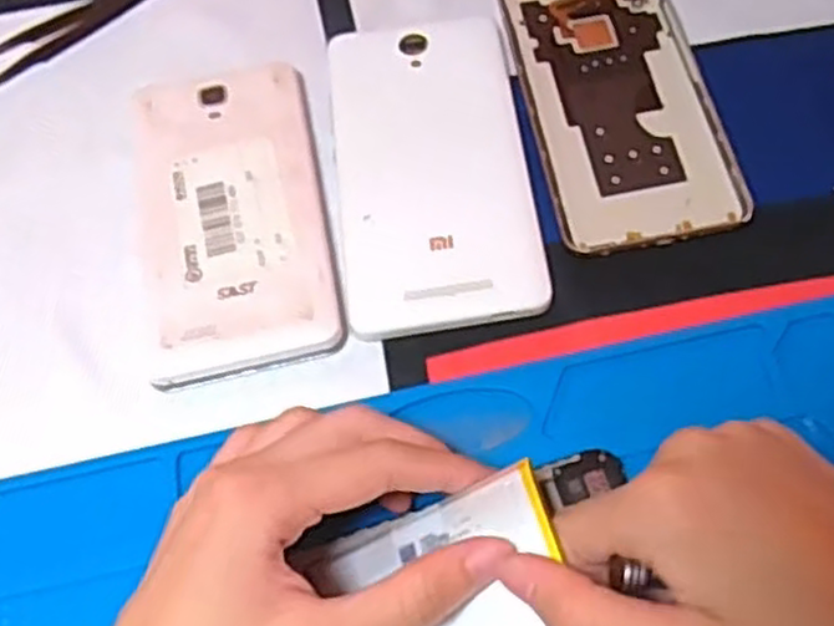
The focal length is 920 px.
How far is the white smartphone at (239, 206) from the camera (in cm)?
36.0
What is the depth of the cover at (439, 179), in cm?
37.0
